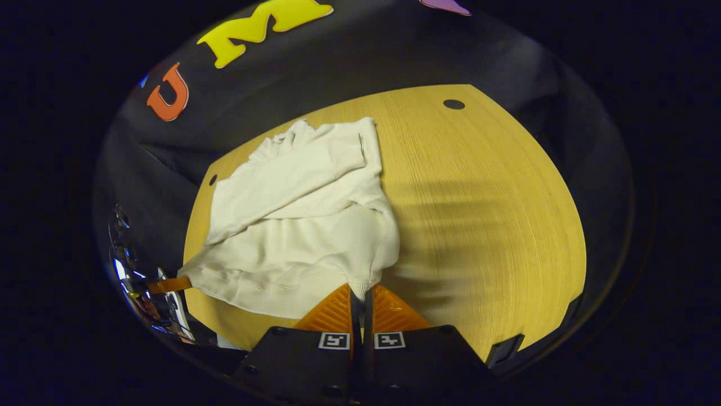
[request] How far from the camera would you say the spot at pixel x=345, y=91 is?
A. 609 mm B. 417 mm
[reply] B
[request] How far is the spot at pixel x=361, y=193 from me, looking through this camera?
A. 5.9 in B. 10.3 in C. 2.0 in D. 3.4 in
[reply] B
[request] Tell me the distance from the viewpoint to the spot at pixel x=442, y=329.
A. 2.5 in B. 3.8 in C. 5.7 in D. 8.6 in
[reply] A
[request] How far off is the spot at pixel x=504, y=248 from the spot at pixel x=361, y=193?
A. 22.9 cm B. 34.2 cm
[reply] A
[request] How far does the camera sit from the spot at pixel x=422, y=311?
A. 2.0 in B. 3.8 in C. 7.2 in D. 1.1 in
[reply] C
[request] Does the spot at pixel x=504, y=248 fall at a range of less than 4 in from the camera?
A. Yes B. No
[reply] B
